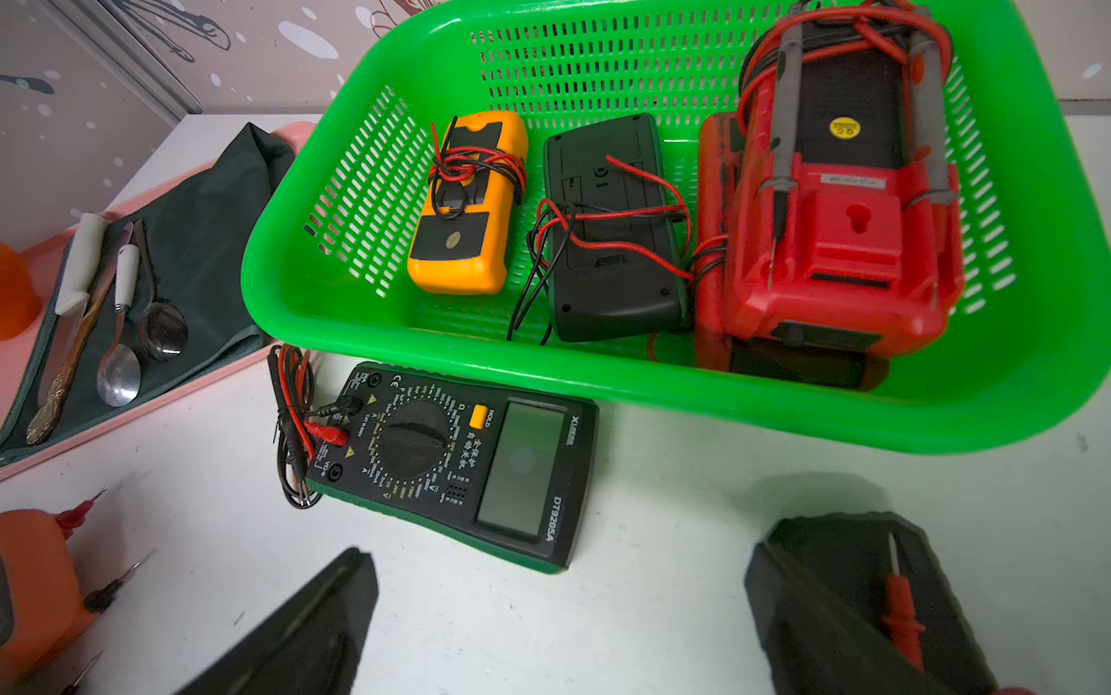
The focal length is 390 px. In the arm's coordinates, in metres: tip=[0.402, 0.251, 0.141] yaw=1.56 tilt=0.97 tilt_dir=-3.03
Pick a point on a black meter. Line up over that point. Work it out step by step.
Black meter: pixel (464, 457)
Spot straight below the gripper: (600, 568)
Gap right in the image ≈ -0.072 m
Gap up in the image ≈ 0.050 m
Image right, in the arm's axes = (cos(yaw), sin(yaw)) = (cos(1.56), sin(1.56)) = (0.011, 1.000)
Image up, in the arm's axes = (-sin(yaw), cos(yaw)) = (-1.000, 0.011)
Move = gap right · image right + gap up · image up = -0.072 · (0.011, 1.000) + 0.050 · (-1.000, 0.011) = (-0.051, -0.071) m
Goal = tip + move = (0.402, 0.251) + (-0.051, -0.071) = (0.351, 0.180) m
Distance to move = √((-0.051)² + (-0.071)²) = 0.087 m
Lined up before moving (within 0.02 m)? 0.087 ≥ 0.02, so no
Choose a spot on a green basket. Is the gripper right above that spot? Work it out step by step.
Green basket: pixel (576, 63)
Spot straight below the gripper: (600, 568)
Gap right in the image ≈ 0.002 m
Gap up in the image ≈ 0.308 m
Image right, in the arm's axes = (cos(yaw), sin(yaw)) = (cos(1.56), sin(1.56)) = (0.011, 1.000)
Image up, in the arm's axes = (-sin(yaw), cos(yaw)) = (-1.000, 0.011)
Move = gap right · image right + gap up · image up = 0.002 · (0.011, 1.000) + 0.308 · (-1.000, 0.011) = (-0.308, 0.005) m
Goal = tip + move = (0.402, 0.251) + (-0.308, 0.005) = (0.094, 0.256) m
Distance to move = √((-0.308)² + 0.005²) = 0.308 m
Lined up (within 0.02 m)? 0.308 ≥ 0.02, so no
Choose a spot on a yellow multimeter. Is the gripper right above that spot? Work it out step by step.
Yellow multimeter: pixel (457, 252)
Spot straight below the gripper: (600, 568)
Gap right in the image ≈ -0.085 m
Gap up in the image ≈ 0.174 m
Image right, in the arm's axes = (cos(yaw), sin(yaw)) = (cos(1.56), sin(1.56)) = (0.011, 1.000)
Image up, in the arm's axes = (-sin(yaw), cos(yaw)) = (-1.000, 0.011)
Move = gap right · image right + gap up · image up = -0.085 · (0.011, 1.000) + 0.174 · (-1.000, 0.011) = (-0.175, -0.083) m
Goal = tip + move = (0.402, 0.251) + (-0.175, -0.083) = (0.227, 0.168) m
Distance to move = √((-0.175)² + (-0.083)²) = 0.194 m
Lined up (within 0.02 m)? 0.194 ≥ 0.02, so no
